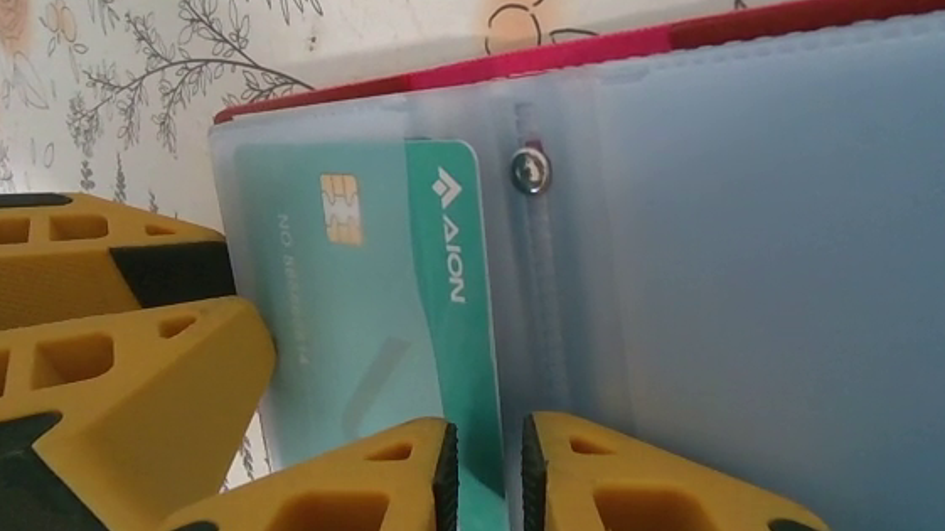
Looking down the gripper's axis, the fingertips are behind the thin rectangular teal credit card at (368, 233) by 1.9 cm.
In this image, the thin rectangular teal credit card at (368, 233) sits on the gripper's left.
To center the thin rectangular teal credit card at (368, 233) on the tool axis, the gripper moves 1.8 cm to the left and 2.4 cm up.
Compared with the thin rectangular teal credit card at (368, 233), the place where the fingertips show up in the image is lower.
